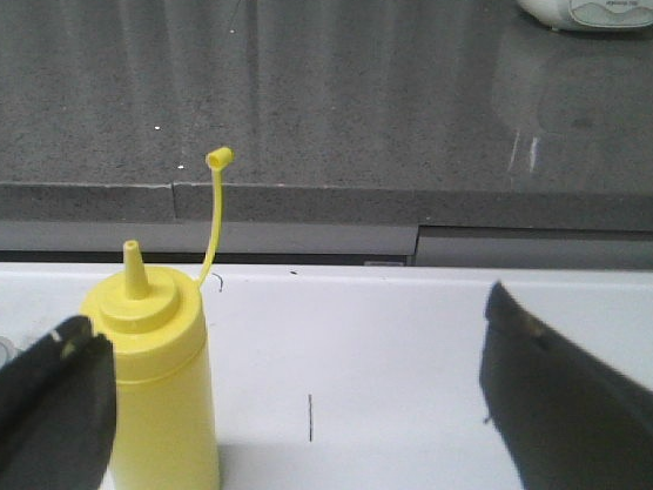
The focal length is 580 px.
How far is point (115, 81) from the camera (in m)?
0.698
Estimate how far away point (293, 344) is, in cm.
47.6
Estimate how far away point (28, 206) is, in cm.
52.2
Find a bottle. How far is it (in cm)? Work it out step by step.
Location: (146, 308)
Edge pixels: (87, 315), (204, 320)
Size in the image = sqrt((204 - 87)**2 + (320 - 315)**2) = 117 px
Physical size ~ 5.5 cm
Distance from the camera = focal length * physical size / size in the image = 580 * 5.5 / 117 = 27.3 cm
